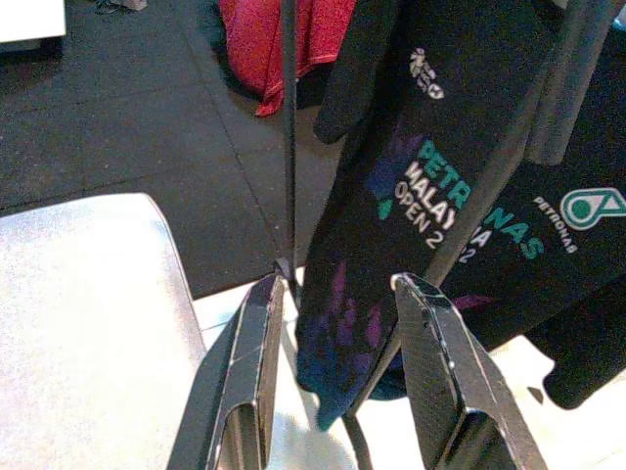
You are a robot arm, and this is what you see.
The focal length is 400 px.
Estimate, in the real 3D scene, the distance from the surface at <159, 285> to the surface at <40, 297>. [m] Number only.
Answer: 0.156
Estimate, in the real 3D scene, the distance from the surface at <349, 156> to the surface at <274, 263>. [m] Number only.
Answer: 0.524
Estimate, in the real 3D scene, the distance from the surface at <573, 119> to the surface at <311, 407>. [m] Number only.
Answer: 0.755
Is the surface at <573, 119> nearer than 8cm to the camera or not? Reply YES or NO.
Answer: NO.
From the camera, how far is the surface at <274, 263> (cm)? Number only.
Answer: 95.8
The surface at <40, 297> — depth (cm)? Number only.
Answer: 54.4
